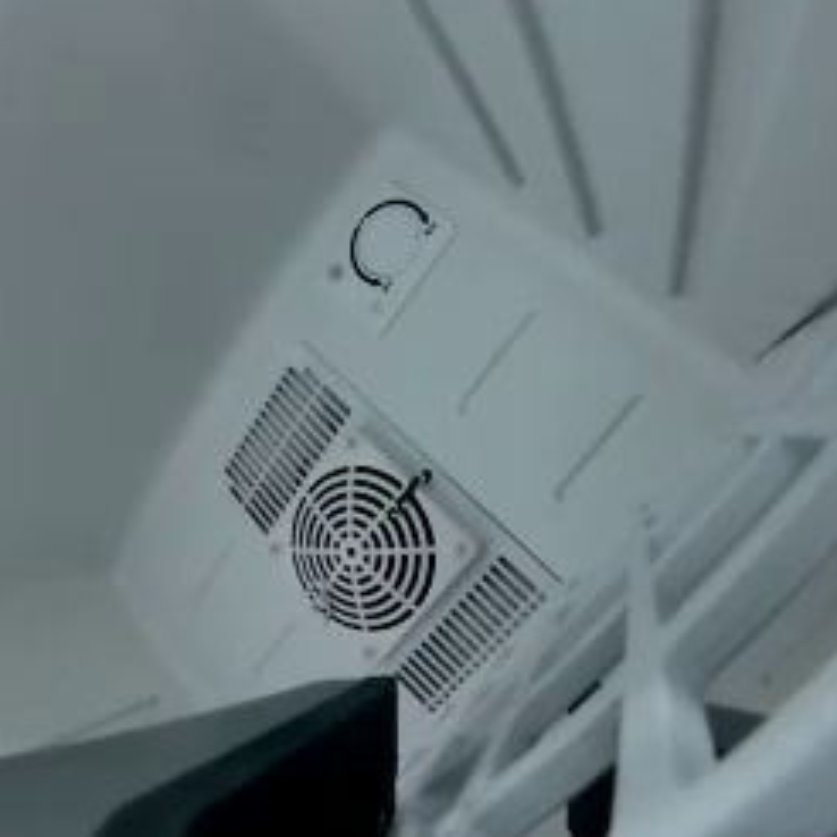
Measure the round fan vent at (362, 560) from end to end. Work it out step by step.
Physical span ≈ 7.9 cm
Opposite edges: (362, 467), (362, 631)
Span in the image = 631 - 467 = 164 px
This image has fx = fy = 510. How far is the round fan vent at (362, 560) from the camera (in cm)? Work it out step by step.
Depth = focal length · physical span / span in the image = 510 · 7.9 / 164 = 24.6 cm
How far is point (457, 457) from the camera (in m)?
0.23
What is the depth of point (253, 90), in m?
0.18
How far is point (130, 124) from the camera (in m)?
0.15
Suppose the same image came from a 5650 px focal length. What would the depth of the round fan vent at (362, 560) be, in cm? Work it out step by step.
Depth = focal length · physical span / span in the image = 5650 · 7.9 / 164 = 272.2 cm
